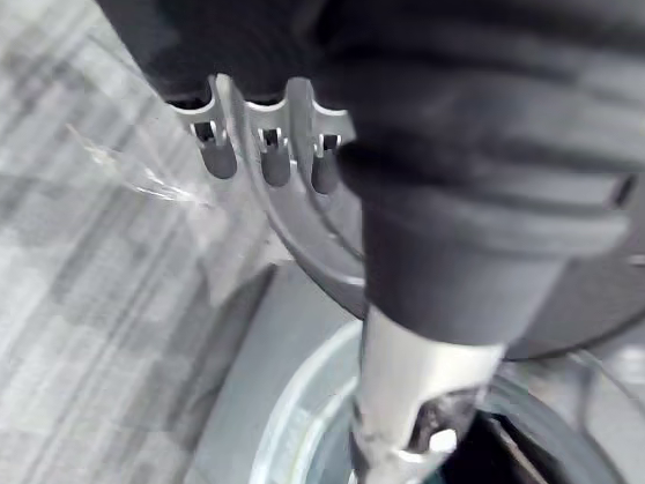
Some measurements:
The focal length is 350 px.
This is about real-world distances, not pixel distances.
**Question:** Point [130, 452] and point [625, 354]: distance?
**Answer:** About 68.7 cm, straight-line.

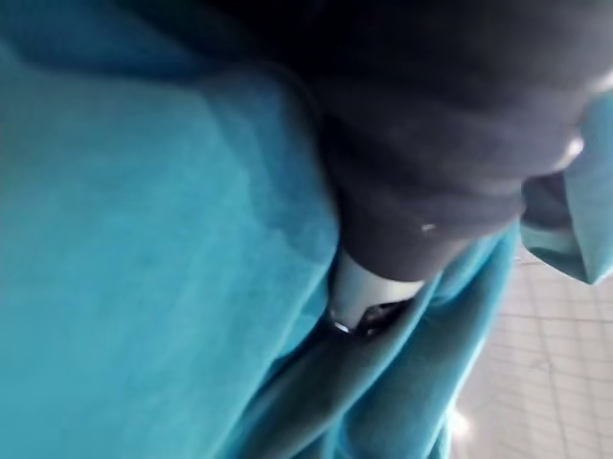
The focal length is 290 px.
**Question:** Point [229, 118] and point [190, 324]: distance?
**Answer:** About 3.7 cm, straight-line.

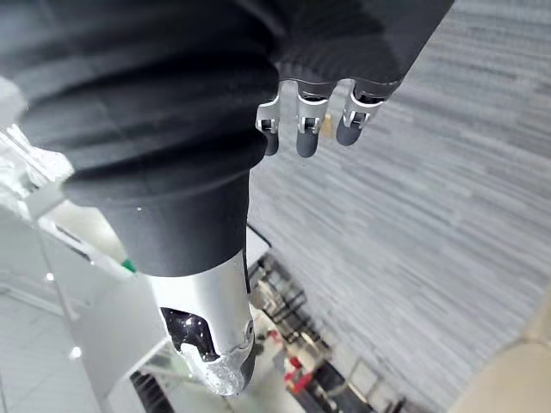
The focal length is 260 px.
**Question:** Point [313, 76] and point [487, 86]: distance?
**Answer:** About 77.6 cm, straight-line.

